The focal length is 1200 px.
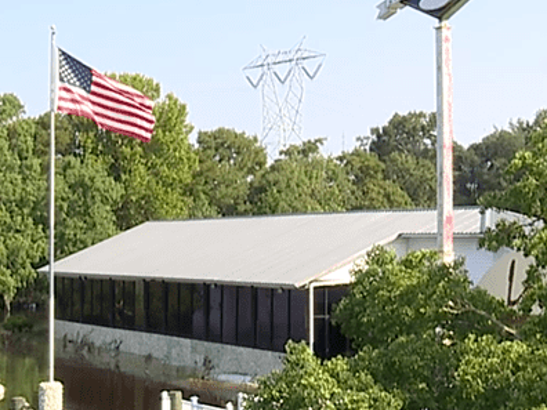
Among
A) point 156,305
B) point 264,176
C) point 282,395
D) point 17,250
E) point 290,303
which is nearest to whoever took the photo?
point 282,395

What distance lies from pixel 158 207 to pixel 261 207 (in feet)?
29.0

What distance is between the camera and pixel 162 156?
240ft

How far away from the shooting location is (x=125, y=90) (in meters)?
29.4

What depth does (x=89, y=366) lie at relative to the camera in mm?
42519

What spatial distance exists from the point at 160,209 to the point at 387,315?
5529cm

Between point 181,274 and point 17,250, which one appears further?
point 17,250

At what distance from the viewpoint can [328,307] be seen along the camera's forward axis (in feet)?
120

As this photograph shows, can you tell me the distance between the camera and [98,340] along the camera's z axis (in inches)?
1850

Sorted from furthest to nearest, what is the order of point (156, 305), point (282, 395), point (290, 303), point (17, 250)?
1. point (17, 250)
2. point (156, 305)
3. point (290, 303)
4. point (282, 395)

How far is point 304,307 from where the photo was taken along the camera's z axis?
36317 millimetres

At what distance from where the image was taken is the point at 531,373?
13.9 m

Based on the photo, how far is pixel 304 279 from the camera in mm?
35258

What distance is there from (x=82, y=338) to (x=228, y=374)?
38.8 ft

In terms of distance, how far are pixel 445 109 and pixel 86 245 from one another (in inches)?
1621

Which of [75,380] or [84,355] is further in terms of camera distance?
[84,355]

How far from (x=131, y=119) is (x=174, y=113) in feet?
147

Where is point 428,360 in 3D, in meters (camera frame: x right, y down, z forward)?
(1.94, 1.98, 15.60)

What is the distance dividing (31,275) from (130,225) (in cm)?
1184

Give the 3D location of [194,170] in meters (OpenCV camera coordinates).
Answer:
(-5.02, -2.19, 76.40)

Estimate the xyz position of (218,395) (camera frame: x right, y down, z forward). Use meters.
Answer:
(-1.57, 5.49, 34.69)

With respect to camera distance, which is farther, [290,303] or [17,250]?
[17,250]

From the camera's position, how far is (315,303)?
36.5 meters
